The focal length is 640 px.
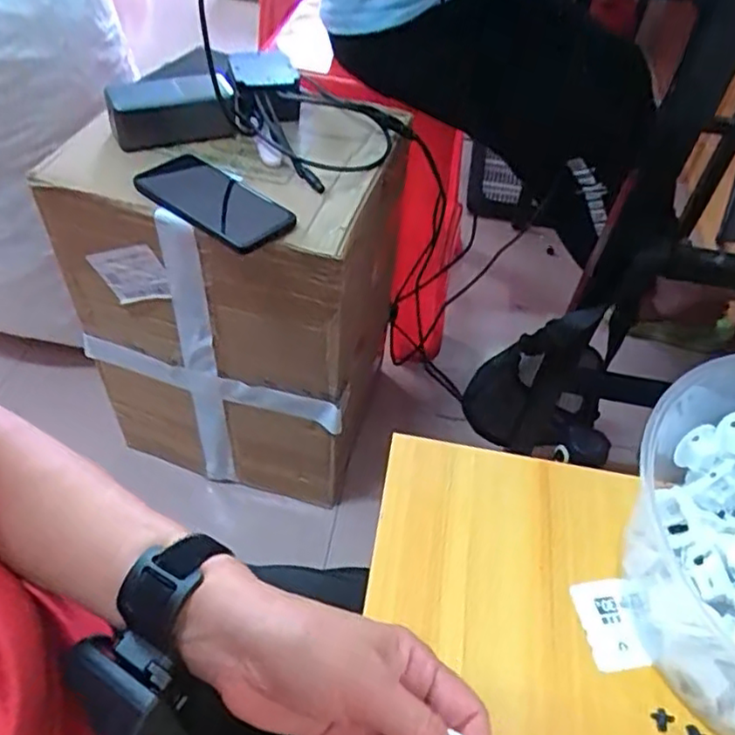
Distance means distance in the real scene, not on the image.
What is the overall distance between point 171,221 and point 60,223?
14.4 cm

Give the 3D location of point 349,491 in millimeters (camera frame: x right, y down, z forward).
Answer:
(-29, 198, 1029)

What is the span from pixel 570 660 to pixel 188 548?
221 millimetres

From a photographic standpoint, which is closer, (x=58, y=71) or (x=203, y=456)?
(x=58, y=71)

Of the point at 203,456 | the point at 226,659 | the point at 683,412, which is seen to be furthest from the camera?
the point at 203,456

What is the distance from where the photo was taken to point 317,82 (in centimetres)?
77.1

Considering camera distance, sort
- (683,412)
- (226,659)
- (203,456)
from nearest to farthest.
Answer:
(226,659) < (683,412) < (203,456)

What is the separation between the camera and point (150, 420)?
0.89 metres

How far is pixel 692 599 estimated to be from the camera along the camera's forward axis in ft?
1.16

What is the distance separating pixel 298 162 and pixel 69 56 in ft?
1.06

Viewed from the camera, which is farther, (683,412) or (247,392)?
(247,392)

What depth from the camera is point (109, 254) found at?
2.212ft

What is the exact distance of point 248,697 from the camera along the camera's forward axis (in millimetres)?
283

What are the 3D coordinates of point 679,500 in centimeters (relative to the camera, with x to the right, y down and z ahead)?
(18.0, 7.7, 37.0)

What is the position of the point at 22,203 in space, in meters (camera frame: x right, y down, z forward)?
(-0.418, -0.198, 0.776)

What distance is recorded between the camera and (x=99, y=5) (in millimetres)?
792

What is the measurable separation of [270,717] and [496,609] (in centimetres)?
15.1

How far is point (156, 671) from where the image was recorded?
11.53 inches

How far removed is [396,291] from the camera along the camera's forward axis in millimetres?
1008

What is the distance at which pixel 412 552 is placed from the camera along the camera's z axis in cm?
40.1

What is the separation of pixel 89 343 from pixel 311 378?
0.966 feet

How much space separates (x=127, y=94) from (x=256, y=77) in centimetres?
13.5
